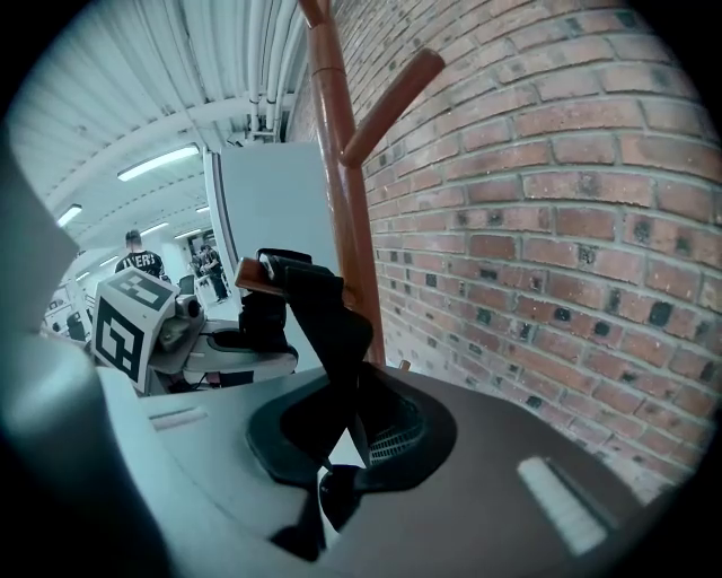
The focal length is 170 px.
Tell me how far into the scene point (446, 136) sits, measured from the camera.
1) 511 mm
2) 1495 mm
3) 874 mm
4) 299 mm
4) 299 mm
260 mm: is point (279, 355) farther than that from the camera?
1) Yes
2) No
2) No
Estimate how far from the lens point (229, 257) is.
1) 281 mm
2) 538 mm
2) 538 mm
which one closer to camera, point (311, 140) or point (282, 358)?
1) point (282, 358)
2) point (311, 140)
1) point (282, 358)
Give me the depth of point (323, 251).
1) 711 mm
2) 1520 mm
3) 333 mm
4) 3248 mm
1) 711 mm
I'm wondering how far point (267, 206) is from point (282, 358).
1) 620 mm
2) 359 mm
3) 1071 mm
1) 620 mm
